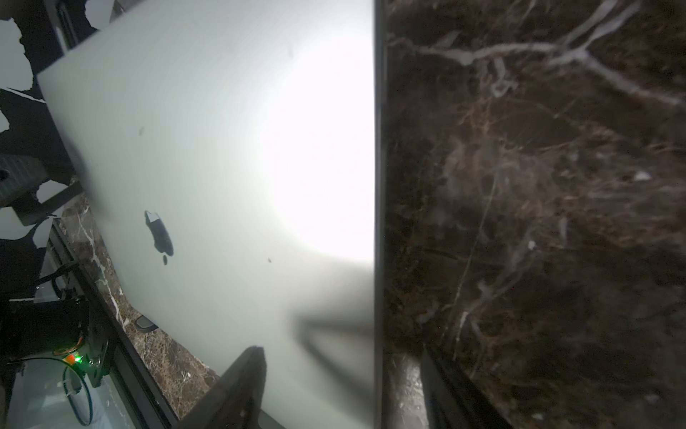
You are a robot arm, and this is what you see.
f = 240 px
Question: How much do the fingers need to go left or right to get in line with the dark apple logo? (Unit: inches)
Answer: left by 4.8

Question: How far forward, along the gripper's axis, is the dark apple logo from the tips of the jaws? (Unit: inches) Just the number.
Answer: 3.0

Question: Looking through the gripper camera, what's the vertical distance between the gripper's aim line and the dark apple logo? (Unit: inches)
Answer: up by 0.3

